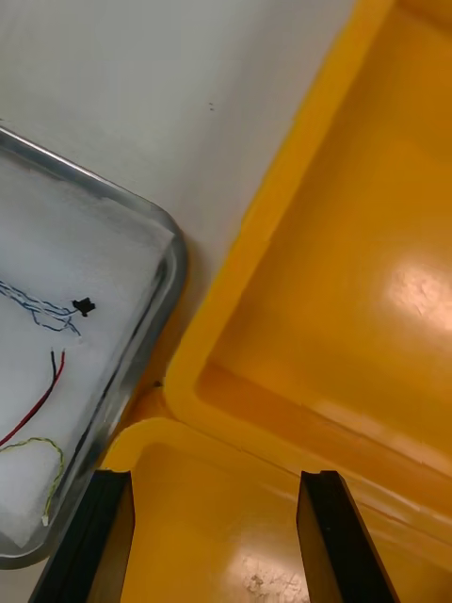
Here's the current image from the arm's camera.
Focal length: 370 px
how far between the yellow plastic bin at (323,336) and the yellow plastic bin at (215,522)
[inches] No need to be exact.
distance from the yellow plastic bin at (323,336) to the yellow plastic bin at (215,522) is roughly 6in
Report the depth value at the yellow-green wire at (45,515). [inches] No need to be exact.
The yellow-green wire at (45,515) appears at a camera distance of 10in.
